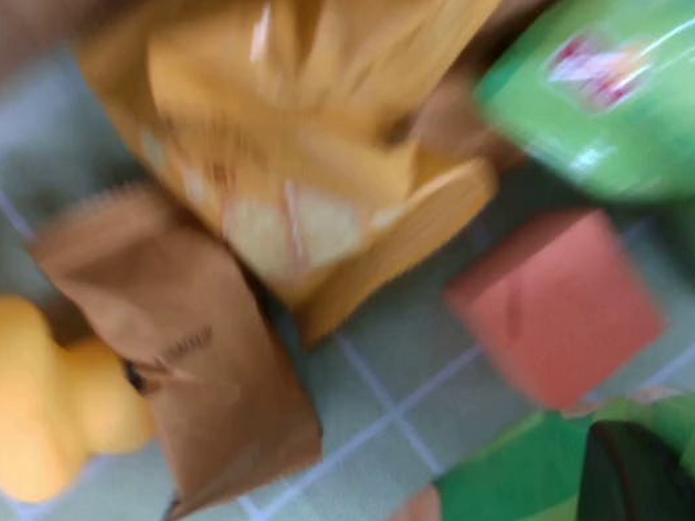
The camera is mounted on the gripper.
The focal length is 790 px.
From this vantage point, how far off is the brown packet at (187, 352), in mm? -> 190 mm.
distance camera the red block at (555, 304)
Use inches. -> 8.2 in.
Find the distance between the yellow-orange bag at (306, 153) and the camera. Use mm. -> 181 mm.
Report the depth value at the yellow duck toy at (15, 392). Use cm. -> 18.5 cm.
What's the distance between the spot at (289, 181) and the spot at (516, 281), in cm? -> 6.4 cm.
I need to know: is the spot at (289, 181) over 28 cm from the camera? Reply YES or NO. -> NO.
